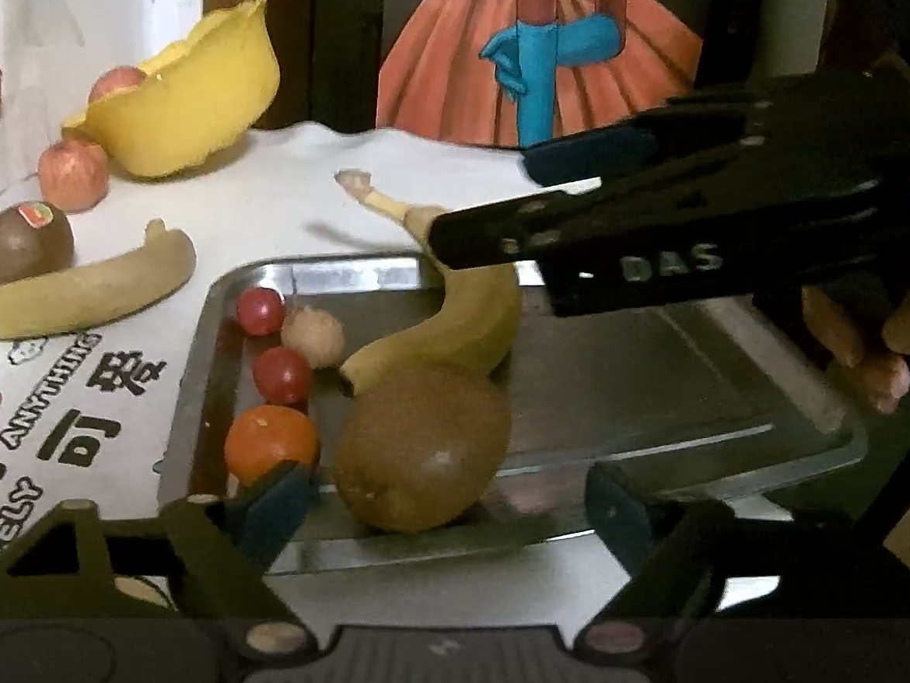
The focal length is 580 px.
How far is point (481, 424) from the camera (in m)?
0.174
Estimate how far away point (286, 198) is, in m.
0.434
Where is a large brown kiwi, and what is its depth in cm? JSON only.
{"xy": [421, 445], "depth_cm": 16.5}
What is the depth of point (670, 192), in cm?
12.0
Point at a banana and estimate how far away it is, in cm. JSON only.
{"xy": [80, 298], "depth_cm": 25.2}
